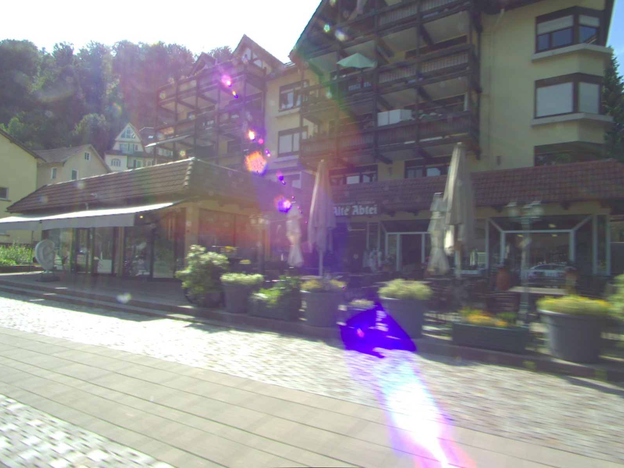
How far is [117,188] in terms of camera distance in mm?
15336

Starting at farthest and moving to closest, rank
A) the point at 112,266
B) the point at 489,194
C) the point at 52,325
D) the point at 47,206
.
1. the point at 112,266
2. the point at 47,206
3. the point at 489,194
4. the point at 52,325

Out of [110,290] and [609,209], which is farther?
[609,209]

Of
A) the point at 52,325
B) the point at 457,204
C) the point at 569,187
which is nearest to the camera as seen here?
the point at 52,325

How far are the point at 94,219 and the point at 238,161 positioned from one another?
468 inches

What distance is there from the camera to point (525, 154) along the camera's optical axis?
53.7ft

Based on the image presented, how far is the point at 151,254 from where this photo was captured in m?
14.5

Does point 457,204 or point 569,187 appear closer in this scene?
point 457,204

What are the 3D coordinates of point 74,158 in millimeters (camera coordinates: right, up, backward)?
(-32735, 9931, -53331)

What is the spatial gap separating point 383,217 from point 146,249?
34.3 ft

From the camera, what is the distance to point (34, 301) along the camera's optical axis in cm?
1119

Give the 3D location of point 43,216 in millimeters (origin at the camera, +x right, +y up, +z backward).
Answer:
(-12038, 762, -17351)

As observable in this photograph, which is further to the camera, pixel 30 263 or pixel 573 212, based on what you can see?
pixel 30 263

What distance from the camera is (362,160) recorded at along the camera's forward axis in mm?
19497

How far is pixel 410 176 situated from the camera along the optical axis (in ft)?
62.9

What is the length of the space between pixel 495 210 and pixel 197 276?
459 inches

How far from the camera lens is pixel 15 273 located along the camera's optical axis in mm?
18258

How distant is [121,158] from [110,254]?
59.1 meters

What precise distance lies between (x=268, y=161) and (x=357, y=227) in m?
7.65

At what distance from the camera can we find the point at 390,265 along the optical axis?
51.9ft

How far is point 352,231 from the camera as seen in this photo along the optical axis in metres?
23.4

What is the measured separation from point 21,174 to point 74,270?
3572 centimetres

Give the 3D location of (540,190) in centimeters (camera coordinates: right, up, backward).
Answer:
(788, 144, -1312)
